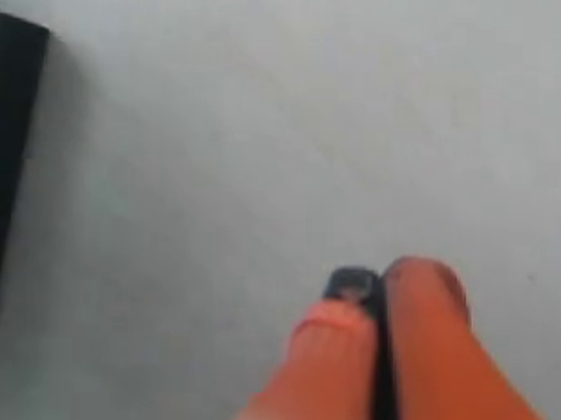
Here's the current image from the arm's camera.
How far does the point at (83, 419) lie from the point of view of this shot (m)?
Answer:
0.24 m.
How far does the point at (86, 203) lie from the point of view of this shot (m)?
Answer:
0.24 m.
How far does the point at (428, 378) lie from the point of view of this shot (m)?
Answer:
0.09 m.
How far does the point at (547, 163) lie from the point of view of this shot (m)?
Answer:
0.21 m.
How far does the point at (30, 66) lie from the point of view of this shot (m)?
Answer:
0.23 m.
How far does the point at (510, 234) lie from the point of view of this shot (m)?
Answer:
0.22 m.
